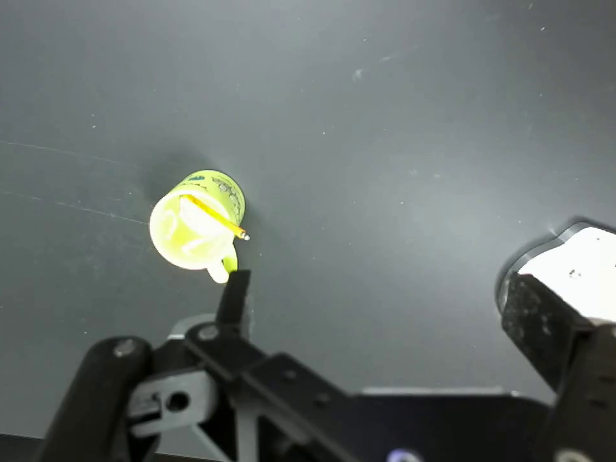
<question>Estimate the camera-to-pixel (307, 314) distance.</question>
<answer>Approximately 63.1 cm.</answer>
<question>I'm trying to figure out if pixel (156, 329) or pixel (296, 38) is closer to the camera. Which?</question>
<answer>Pixel (296, 38).</answer>
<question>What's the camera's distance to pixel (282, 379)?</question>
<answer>Approximately 9.1 cm.</answer>
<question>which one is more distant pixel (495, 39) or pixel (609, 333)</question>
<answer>Pixel (495, 39).</answer>
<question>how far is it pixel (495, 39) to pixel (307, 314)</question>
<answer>Approximately 39.3 cm.</answer>
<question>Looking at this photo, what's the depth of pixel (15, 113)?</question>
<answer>Approximately 53.4 cm.</answer>
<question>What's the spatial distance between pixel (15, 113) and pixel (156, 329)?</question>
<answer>Approximately 31.9 cm.</answer>
